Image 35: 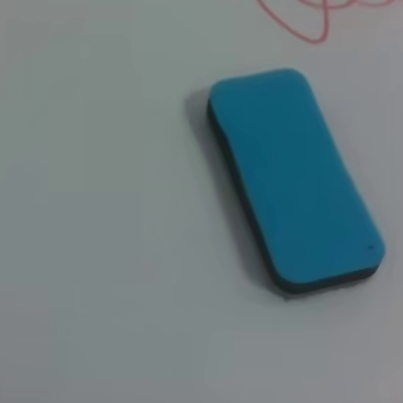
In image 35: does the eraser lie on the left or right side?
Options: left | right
right

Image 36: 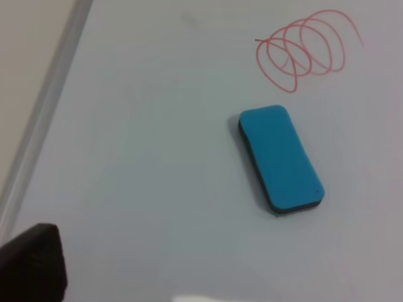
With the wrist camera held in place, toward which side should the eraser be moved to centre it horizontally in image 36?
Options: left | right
left

